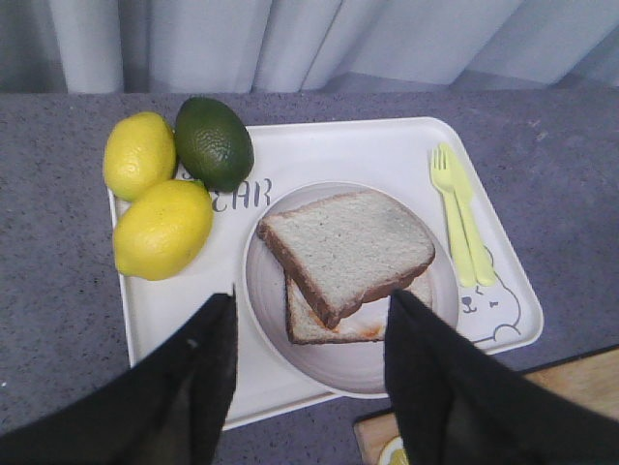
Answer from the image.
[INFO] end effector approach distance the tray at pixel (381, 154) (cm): 41.4
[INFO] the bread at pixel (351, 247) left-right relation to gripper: right
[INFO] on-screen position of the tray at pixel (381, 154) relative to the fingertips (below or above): above
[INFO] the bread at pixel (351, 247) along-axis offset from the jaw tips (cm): 25.8
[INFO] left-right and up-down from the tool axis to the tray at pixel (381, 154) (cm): 8.5 right and 5.1 down
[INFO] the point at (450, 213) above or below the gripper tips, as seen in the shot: above
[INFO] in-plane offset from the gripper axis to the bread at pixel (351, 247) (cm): 3.8 right and 9.2 down
